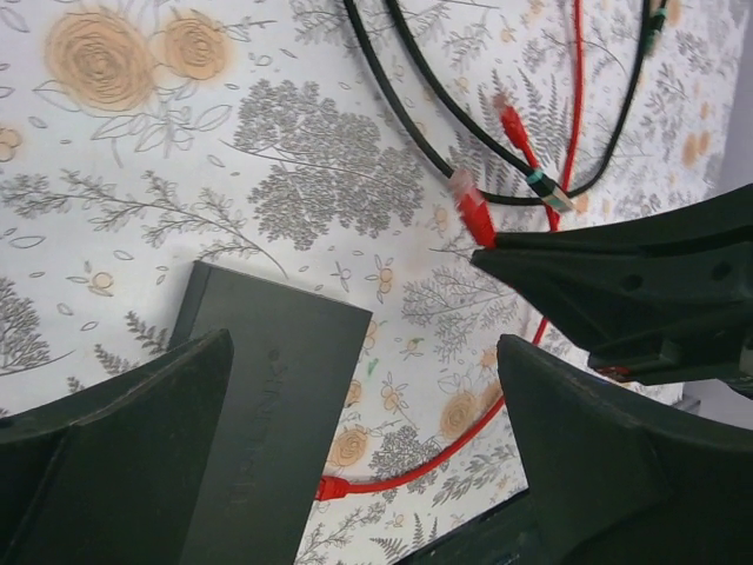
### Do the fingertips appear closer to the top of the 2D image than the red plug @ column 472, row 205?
No.

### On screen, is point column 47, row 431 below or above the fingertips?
Below.

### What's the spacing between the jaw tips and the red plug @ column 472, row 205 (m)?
Around 0.103 m.

